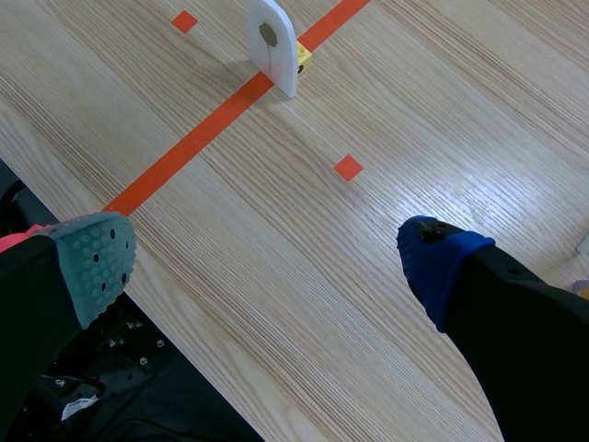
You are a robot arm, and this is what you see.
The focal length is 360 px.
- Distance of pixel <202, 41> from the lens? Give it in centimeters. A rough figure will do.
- 35 cm.
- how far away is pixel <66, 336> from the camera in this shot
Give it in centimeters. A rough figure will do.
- 9 cm.
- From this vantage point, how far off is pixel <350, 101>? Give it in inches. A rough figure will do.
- 14 in.
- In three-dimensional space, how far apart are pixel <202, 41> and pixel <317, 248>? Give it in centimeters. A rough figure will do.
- 23 cm.
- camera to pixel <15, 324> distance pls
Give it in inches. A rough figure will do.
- 3 in.
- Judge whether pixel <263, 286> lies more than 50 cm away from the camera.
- No.
